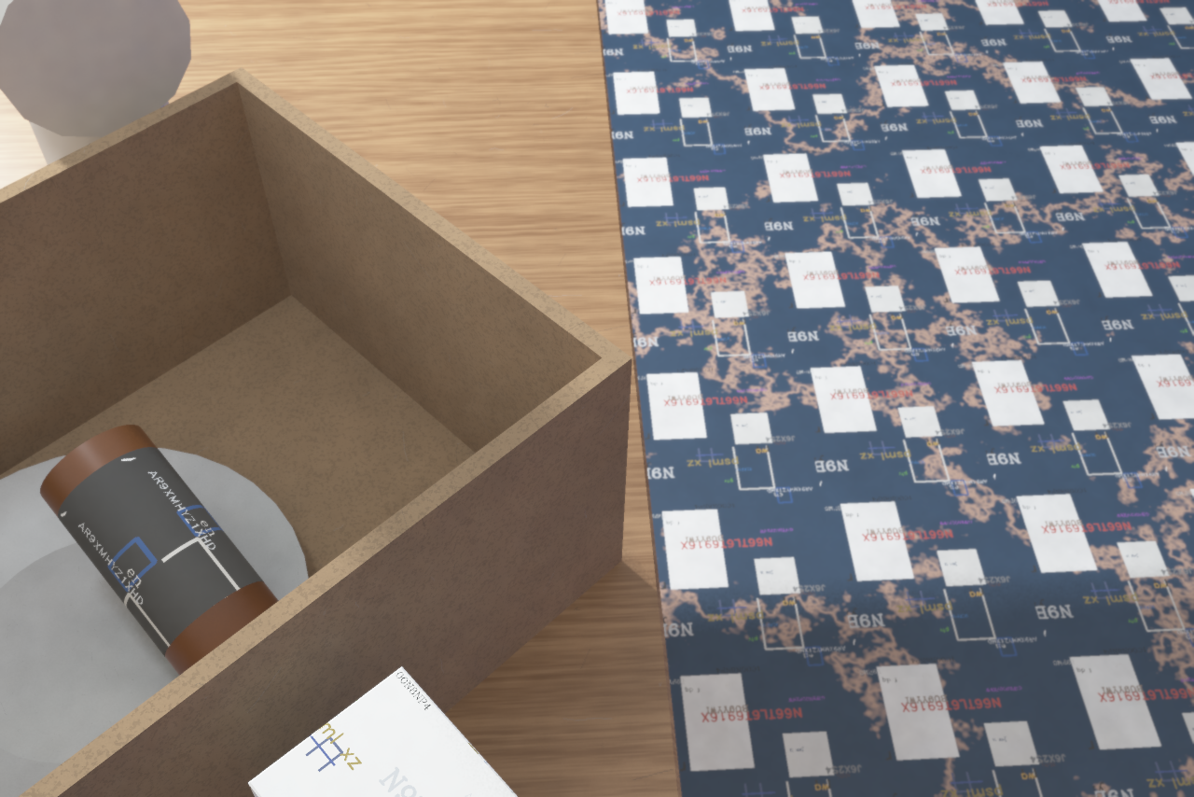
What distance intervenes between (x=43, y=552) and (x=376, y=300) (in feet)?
0.744

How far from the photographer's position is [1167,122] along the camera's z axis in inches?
77.58

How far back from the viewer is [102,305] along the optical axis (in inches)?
27.65

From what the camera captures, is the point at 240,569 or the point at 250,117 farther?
the point at 250,117

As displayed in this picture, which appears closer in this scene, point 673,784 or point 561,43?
point 673,784

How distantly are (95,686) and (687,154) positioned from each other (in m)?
1.433

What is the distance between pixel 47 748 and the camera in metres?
0.610

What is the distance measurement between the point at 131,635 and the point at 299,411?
0.545 feet

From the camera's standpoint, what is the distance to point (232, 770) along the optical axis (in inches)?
19.96

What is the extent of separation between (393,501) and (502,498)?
18.2 cm

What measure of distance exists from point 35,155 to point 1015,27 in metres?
1.723

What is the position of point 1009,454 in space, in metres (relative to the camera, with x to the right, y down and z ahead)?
(0.513, 0.070, 1.551)

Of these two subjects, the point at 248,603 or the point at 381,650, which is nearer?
the point at 381,650

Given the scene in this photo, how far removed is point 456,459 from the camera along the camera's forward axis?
0.729m

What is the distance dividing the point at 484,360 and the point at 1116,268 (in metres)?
1.374

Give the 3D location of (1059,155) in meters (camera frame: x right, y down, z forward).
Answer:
(0.710, -0.373, 1.917)

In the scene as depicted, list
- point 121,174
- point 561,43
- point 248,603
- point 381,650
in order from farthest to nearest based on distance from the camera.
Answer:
point 561,43, point 121,174, point 248,603, point 381,650

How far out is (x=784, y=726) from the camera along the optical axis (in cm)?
131.9

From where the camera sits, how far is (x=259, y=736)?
1.665 ft

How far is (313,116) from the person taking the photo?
0.933 meters

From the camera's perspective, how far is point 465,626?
0.592m

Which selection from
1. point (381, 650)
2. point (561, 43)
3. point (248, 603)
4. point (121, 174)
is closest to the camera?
point (381, 650)

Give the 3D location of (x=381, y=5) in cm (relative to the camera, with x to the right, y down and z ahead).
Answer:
(-17.7, -32.3, 102.6)
